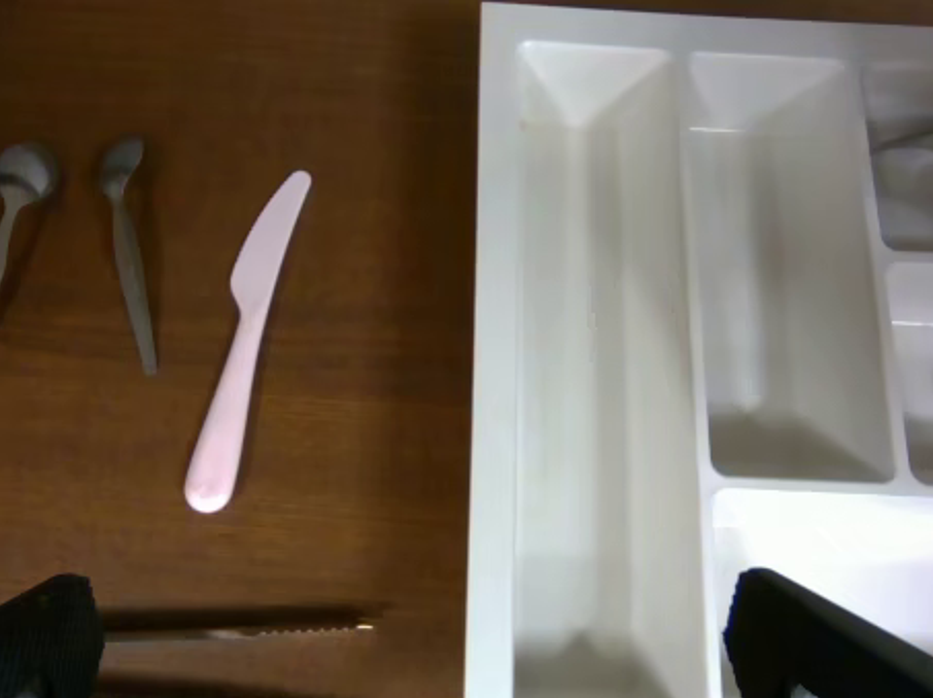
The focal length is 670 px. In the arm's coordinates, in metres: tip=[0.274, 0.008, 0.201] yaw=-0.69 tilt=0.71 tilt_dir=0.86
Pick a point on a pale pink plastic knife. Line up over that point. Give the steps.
Pale pink plastic knife: pixel (217, 456)
Where the gripper would land: (404, 567)
Error right in the image ~ -0.085 m
Error up in the image ~ 0.048 m
Image right, in the arm's axes = (cos(yaw), sin(yaw)) = (cos(-0.69), sin(-0.69)) = (0.771, -0.637)
Image up, in the arm's axes = (-sin(yaw), cos(yaw)) = (0.637, 0.771)
Move = error right * image right + error up * image up = -0.085 * (0.771, -0.637) + 0.048 * (0.637, 0.771) = (-0.035, 0.091) m
New position = tip + move = (0.274, 0.008) + (-0.035, 0.091) = (0.239, 0.099) m
Length of the move = sqrt((-0.035)**2 + 0.091**2) = 0.097 m
Already lined up (within 0.02 m)? 0.097 >= 0.02, so no
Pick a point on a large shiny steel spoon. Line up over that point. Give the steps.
Large shiny steel spoon: pixel (25, 165)
Where the gripper would land: (404, 567)
Error right in the image ~ -0.191 m
Error up in the image ~ 0.191 m
Image right, in the arm's axes = (cos(yaw), sin(yaw)) = (cos(-0.69), sin(-0.69)) = (0.771, -0.637)
Image up, in the arm's axes = (-sin(yaw), cos(yaw)) = (0.637, 0.771)
Move = error right * image right + error up * image up = -0.191 * (0.771, -0.637) + 0.191 * (0.637, 0.771) = (-0.026, 0.269) m
New position = tip + move = (0.274, 0.008) + (-0.026, 0.269) = (0.248, 0.277) m
Length of the move = sqrt((-0.026)**2 + 0.269**2) = 0.270 m
Already lined up (within 0.02 m)? 0.270 >= 0.02, so no
